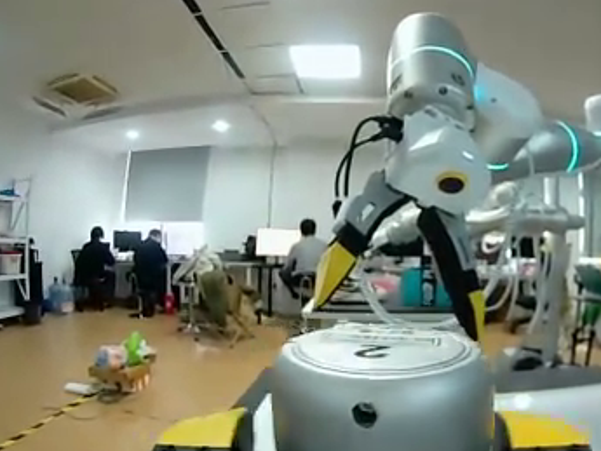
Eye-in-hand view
> Checking: how far is the surface at x=84, y=248 from my camera right now in m?
4.66 m
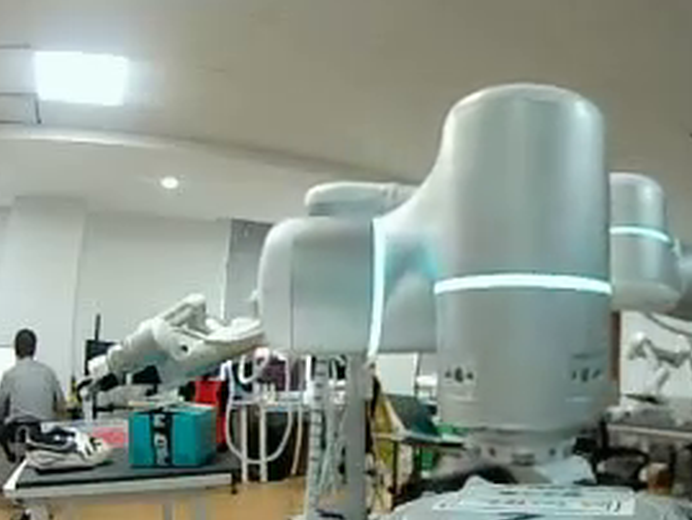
> Checking: how far is the surface at x=626, y=462 from my camera right now in m?
2.99 m
